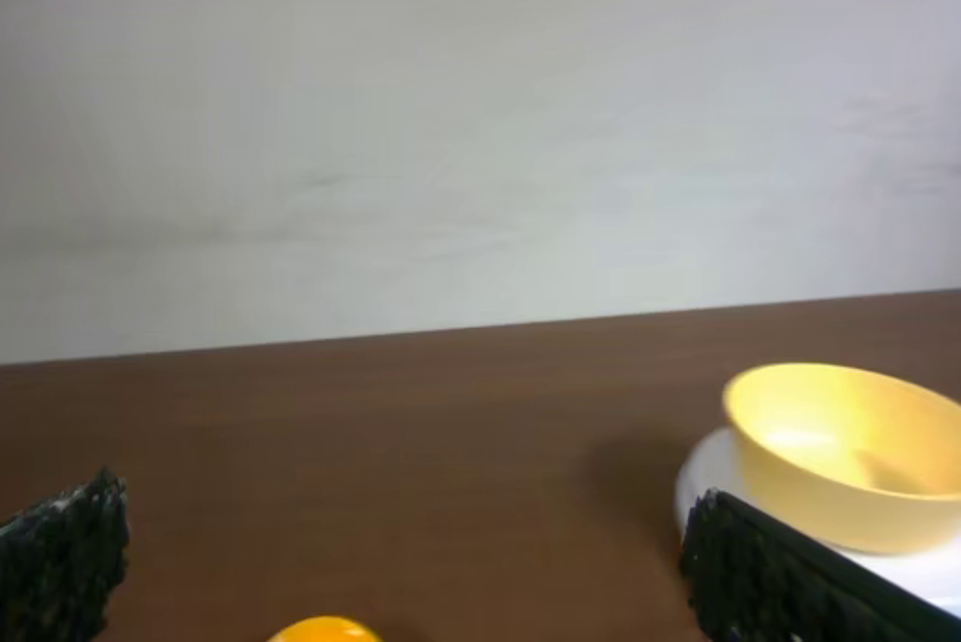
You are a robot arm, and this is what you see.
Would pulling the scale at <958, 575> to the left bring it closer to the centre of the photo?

yes

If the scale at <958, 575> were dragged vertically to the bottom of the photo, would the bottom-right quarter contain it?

yes

